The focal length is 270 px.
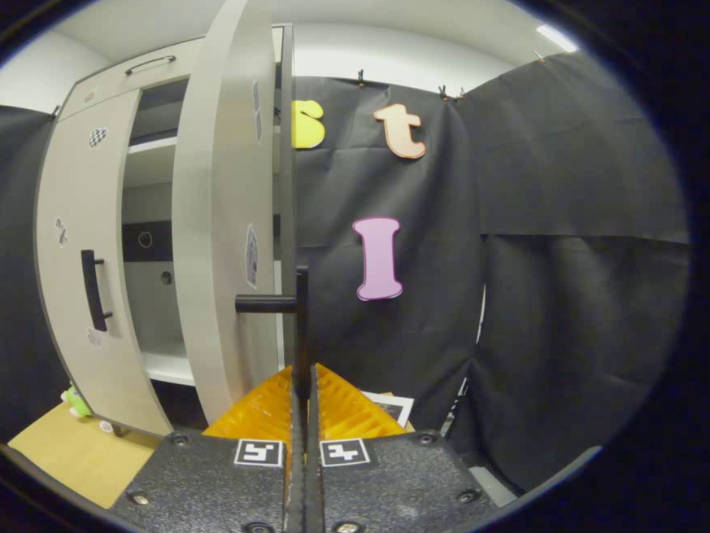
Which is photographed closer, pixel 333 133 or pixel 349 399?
pixel 349 399

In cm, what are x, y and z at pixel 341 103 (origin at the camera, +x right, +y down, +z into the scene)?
(-1.1, -69.8, 81.2)

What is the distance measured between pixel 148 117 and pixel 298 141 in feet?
1.691

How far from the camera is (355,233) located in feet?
2.813

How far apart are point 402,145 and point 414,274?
1.772 feet

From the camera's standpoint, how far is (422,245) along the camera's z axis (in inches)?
36.30

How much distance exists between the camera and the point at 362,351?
91.0cm

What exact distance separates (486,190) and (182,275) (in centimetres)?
106.3

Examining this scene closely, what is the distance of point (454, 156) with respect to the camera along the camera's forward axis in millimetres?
926

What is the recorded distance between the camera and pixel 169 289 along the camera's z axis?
0.552 m

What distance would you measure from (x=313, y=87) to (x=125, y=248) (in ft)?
3.040

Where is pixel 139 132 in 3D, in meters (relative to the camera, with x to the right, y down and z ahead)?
(-0.522, -0.406, 0.405)

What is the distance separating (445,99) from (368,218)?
787mm

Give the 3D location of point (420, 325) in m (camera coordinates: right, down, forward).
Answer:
(0.256, 0.252, 0.954)

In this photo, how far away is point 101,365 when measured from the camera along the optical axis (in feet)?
0.870

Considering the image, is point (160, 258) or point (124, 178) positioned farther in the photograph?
point (160, 258)

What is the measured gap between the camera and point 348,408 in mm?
91

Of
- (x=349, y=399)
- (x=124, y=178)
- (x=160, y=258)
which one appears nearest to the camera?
(x=349, y=399)

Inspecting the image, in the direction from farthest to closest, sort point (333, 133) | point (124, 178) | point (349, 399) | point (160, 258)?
1. point (333, 133)
2. point (160, 258)
3. point (124, 178)
4. point (349, 399)

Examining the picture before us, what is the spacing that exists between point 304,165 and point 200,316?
83.2cm

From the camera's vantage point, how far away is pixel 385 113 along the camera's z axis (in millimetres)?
844

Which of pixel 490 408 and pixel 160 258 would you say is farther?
pixel 490 408

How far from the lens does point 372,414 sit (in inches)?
3.39
